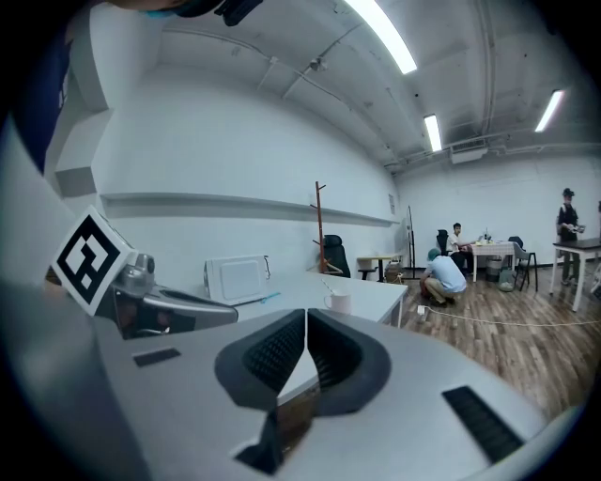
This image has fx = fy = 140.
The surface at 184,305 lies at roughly 0.1m from the camera.
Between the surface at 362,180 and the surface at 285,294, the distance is 2.5m.
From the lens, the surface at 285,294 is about 0.8m away.
